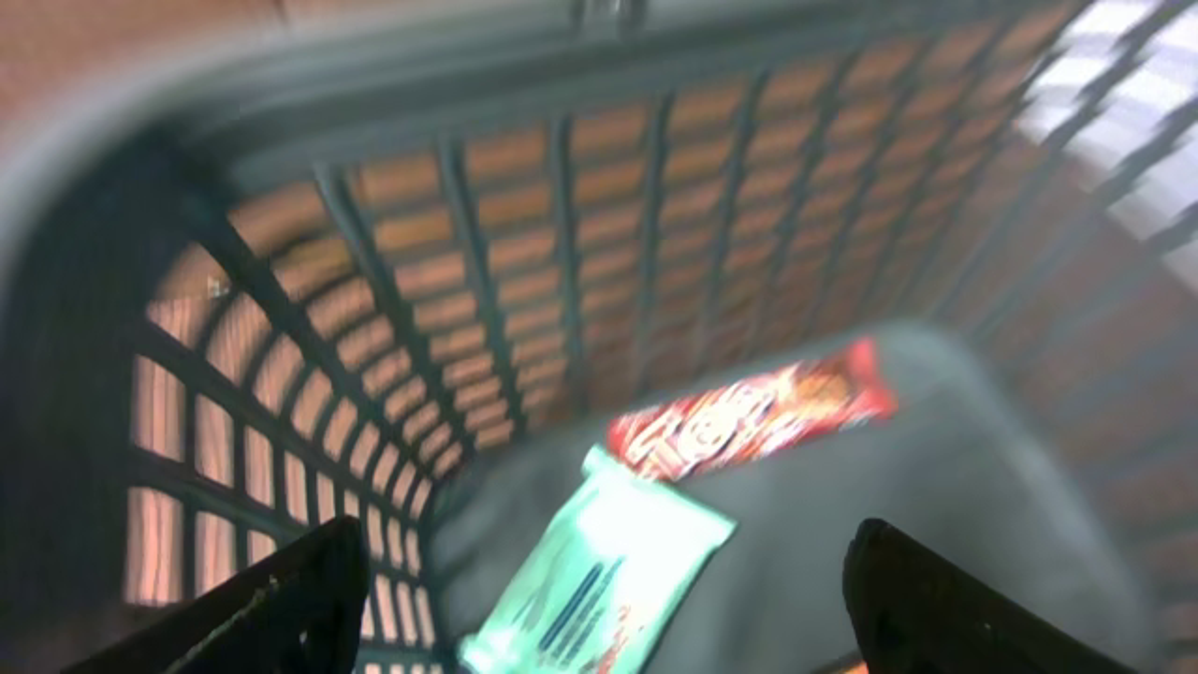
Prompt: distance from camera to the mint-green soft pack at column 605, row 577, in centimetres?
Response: Around 32.4 cm

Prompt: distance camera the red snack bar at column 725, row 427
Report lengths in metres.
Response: Around 0.355 m

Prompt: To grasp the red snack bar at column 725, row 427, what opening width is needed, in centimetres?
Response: Around 4.7 cm

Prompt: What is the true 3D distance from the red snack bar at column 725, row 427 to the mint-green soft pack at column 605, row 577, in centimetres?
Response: Around 10.8 cm

